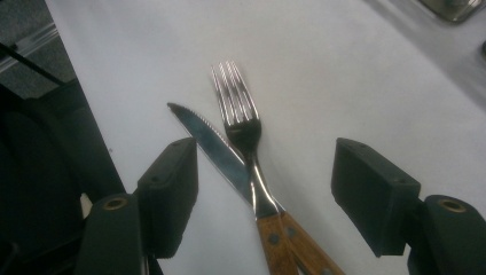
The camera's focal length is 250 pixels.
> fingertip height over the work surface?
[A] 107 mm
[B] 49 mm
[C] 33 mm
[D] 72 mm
B
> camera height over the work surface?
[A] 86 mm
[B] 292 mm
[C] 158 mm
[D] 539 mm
C
